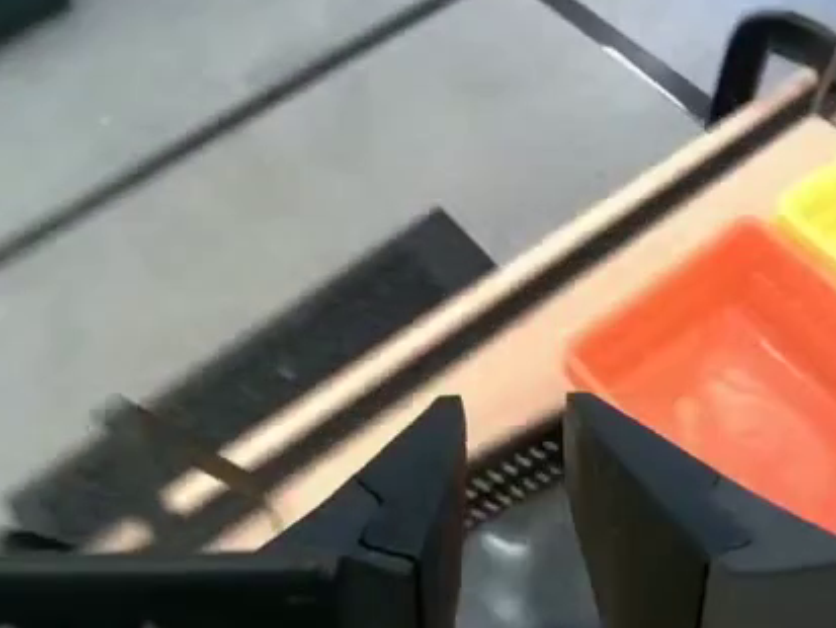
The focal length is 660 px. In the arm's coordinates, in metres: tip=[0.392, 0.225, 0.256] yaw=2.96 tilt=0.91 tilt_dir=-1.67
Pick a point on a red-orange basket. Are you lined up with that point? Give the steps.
Red-orange basket: at (743, 357)
Where the gripper would land if it went straight down: (527, 609)
Gap right in the picture: about 0.113 m
Gap up in the picture: about 0.109 m
Picture right, in the arm's axes = (cos(yaw), sin(yaw)) = (cos(2.96), sin(2.96)) = (-0.984, 0.181)
Picture up, in the arm's axes = (-sin(yaw), cos(yaw)) = (-0.181, -0.984)
Move = gap right * picture right + gap up * picture up = 0.113 * (-0.984, 0.181) + 0.109 * (-0.181, -0.984) = (-0.131, -0.087) m
Goal = tip + move = (0.392, 0.225) + (-0.131, -0.087) = (0.261, 0.138) m
Length of the move = sqrt((-0.131)^2 + (-0.087)^2) = 0.157 m
Lined up (within 0.02 m)? 0.157 >= 0.02, so no
